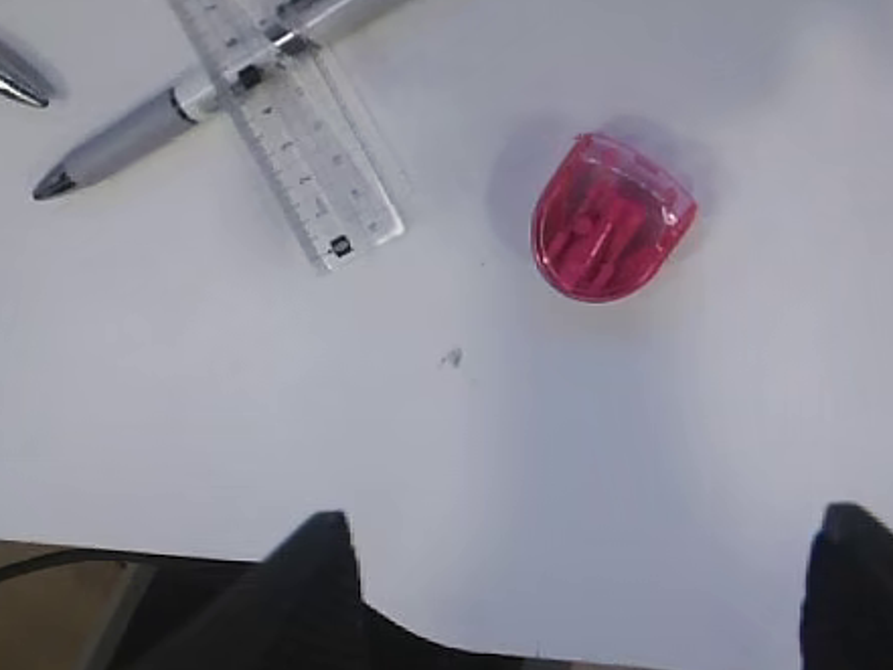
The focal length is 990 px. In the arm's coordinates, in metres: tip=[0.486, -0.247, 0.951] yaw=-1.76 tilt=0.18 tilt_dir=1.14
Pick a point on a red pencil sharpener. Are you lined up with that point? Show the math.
Red pencil sharpener: pixel (610, 219)
Where the gripper would land: (663, 219)
Gap right in the image ≈ -0.013 m
Gap up in the image ≈ 0.000 m
Image right, in the arm's axes = (cos(yaw), sin(yaw)) = (cos(-1.76), sin(-1.76)) = (-0.188, -0.982)
Image up, in the arm's axes = (-sin(yaw), cos(yaw)) = (0.982, -0.188)
Move = gap right × image right + gap up × image up = -0.013 × (-0.188, -0.982) + 0.000 × (0.982, -0.188) = (0.002, 0.013) m
Target = tip + move = (0.486, -0.247) + (0.002, 0.013) = (0.488, -0.234) m
Distance to move = √(0.002² + 0.013²) = 0.013 m
Lined up (within 0.02 m)? 0.013 < 0.02, so yes
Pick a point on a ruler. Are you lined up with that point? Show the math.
Ruler: pixel (312, 142)
Where the gripper would land: (663, 219)
Gap right in the image ≈ -0.094 m
Gap up in the image ≈ 0.015 m
Image right, in the arm's axes = (cos(yaw), sin(yaw)) = (cos(-1.76), sin(-1.76)) = (-0.188, -0.982)
Image up, in the arm's axes = (-sin(yaw), cos(yaw)) = (0.982, -0.188)
Move = gap right × image right + gap up × image up = -0.094 × (-0.188, -0.982) + 0.015 × (0.982, -0.188) = (0.032, 0.089) m
Target = tip + move = (0.486, -0.247) + (0.032, 0.089) = (0.518, -0.158) m
Distance to move = √(0.032² + 0.089²) = 0.095 m
Lined up (within 0.02 m)? 0.095 ≥ 0.02, so no
